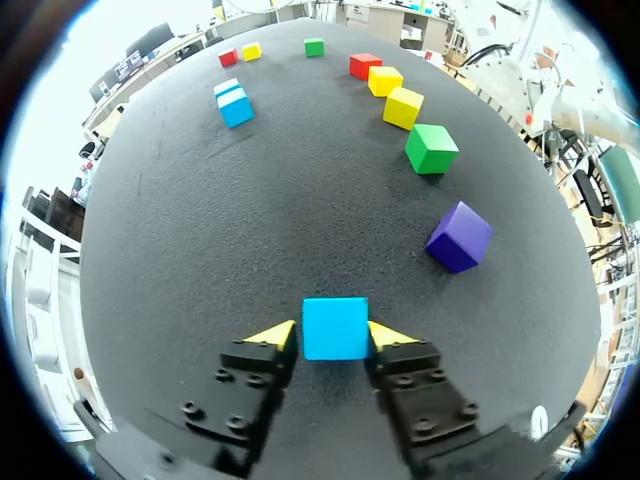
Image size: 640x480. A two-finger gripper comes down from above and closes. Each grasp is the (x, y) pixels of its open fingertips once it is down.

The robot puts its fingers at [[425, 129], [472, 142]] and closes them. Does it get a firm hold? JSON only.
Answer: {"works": false, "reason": "misses"}

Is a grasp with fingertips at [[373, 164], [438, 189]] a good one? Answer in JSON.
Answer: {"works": false, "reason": "slips"}

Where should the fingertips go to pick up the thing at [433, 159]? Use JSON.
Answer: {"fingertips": [[398, 145], [454, 170]]}

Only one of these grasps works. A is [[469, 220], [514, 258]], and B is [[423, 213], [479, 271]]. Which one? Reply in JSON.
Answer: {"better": "B", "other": "finger_hits_object"}

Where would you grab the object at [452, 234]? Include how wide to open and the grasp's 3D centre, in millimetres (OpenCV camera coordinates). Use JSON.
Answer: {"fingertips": [[424, 218], [479, 266]], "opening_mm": 54, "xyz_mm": [85, -1, 127]}

